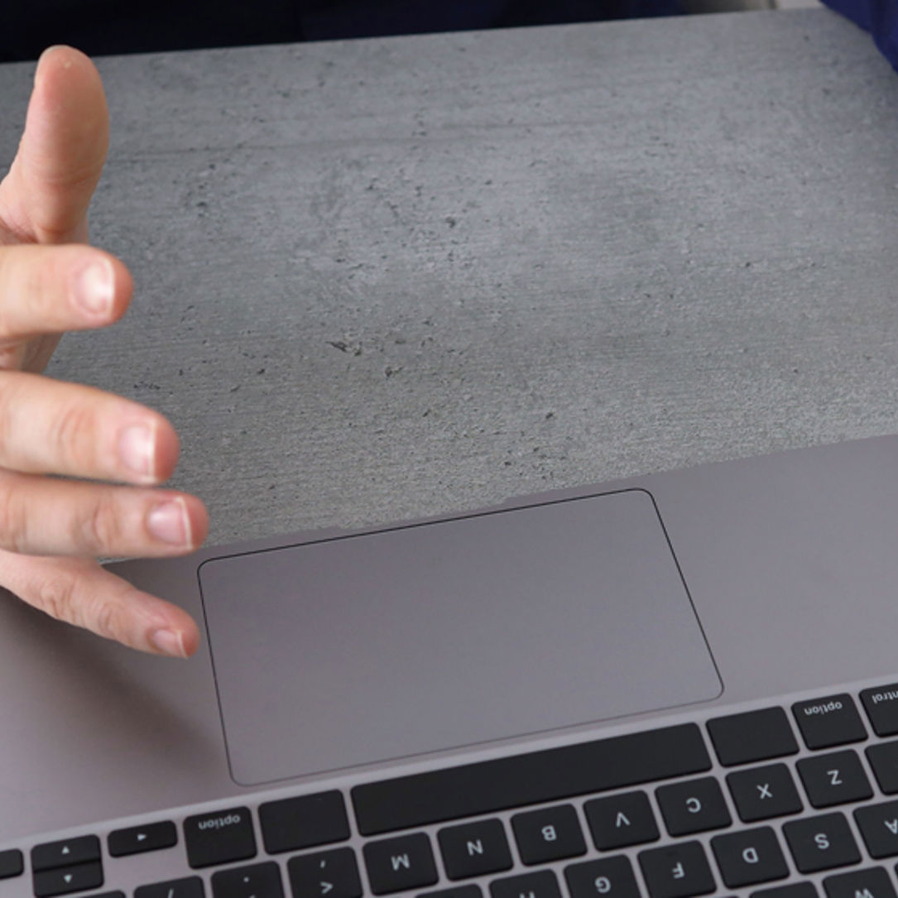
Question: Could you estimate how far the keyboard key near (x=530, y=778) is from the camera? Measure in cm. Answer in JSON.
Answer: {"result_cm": 44}

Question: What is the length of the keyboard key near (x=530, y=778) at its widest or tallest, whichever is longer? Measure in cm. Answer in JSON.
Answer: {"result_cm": 9}

